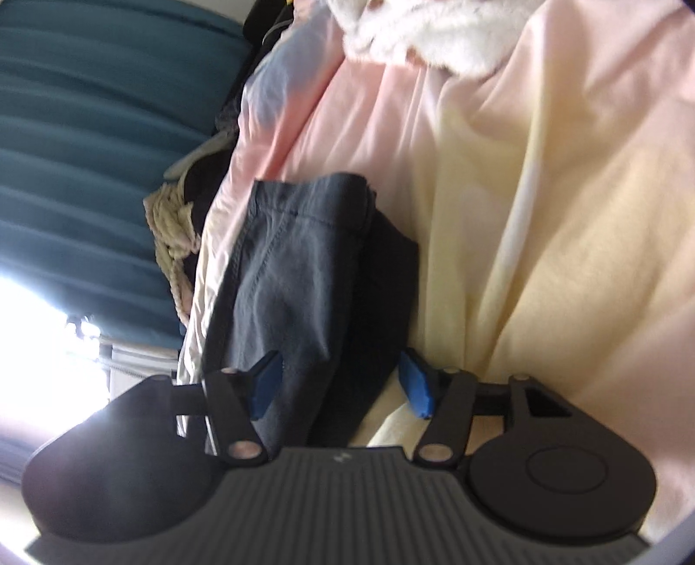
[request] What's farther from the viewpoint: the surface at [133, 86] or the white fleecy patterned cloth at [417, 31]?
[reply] The surface at [133, 86].
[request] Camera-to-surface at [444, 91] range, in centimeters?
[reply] Approximately 15.7 centimetres.
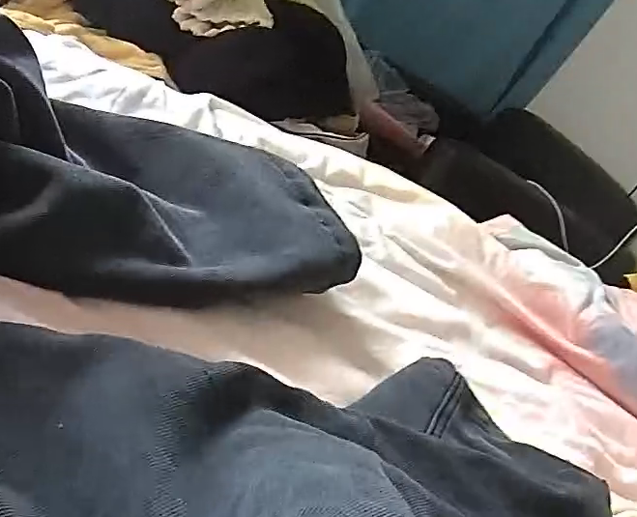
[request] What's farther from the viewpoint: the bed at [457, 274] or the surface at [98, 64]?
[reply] The bed at [457, 274].
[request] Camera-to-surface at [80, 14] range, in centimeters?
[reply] Approximately 120.8 centimetres.
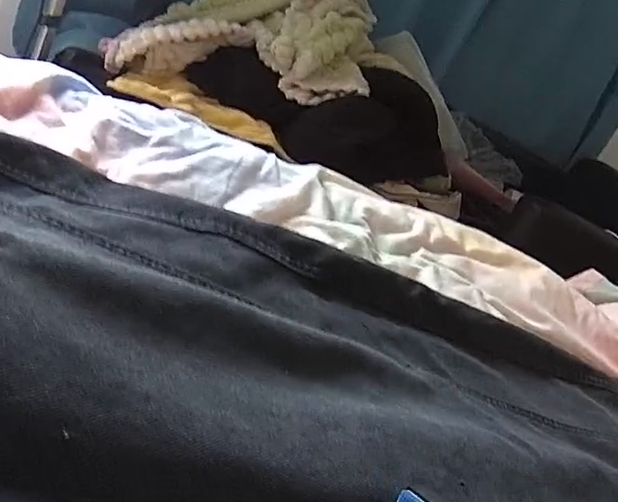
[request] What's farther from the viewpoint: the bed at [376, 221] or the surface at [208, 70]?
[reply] The surface at [208, 70].
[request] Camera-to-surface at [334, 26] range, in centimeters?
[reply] Approximately 126.6 centimetres.
